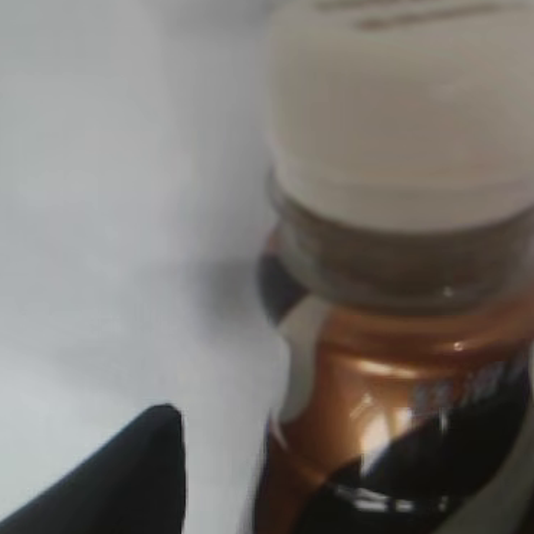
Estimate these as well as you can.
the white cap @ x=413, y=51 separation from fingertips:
2.6in
